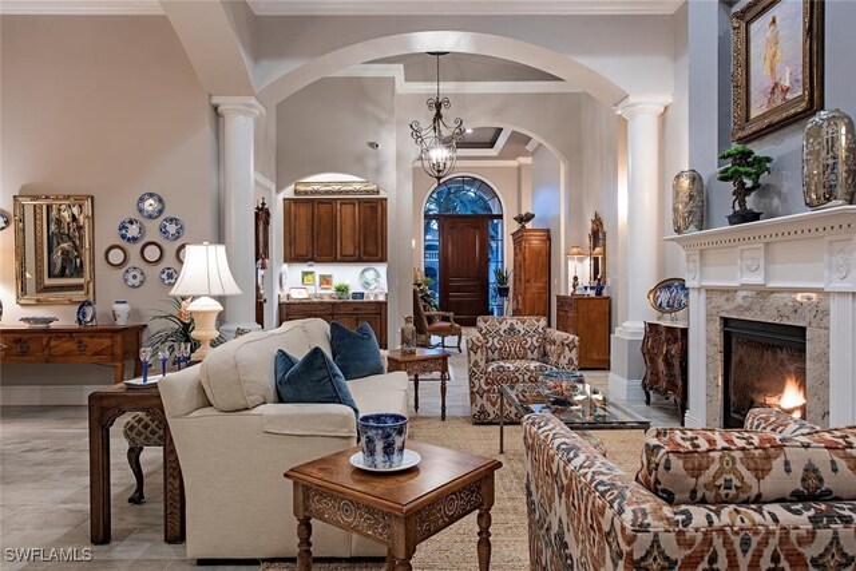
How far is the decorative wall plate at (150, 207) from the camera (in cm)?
536.3
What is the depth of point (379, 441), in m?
1.82
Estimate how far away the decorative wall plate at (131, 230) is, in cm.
537.1
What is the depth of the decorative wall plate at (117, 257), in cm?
537.1
